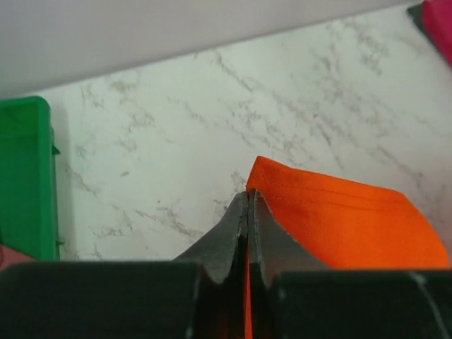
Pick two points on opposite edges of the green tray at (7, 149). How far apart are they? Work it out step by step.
Real span: about 18.1 cm
Edges: (7, 101), (10, 247)
Span in the image = sqrt((10 - 7)^2 + (247 - 101)^2) = 146 px
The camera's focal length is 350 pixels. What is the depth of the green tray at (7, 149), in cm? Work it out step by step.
Depth = focal length * real span / span in the image = 350 * 18.1 / 146 = 43.4 cm
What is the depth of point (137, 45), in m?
0.523
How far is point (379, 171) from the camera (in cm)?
52.3
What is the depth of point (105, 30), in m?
0.478
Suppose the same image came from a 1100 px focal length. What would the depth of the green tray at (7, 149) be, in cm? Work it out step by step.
Depth = focal length * real span / span in the image = 1100 * 18.1 / 146 = 136.4 cm
